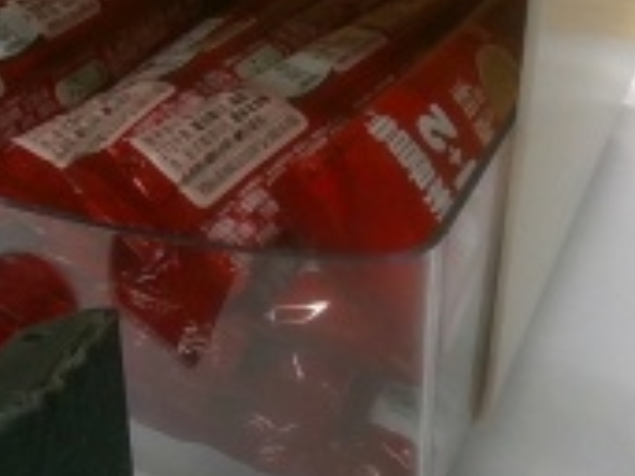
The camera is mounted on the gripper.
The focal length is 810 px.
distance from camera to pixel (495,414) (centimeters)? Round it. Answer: 17 cm
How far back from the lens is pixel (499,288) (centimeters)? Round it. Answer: 12 cm
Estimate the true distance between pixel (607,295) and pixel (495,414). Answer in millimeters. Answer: 47 mm
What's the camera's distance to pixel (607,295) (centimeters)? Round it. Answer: 19 cm
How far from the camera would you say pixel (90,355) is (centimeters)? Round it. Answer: 8 cm
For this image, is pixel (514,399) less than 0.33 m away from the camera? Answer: yep
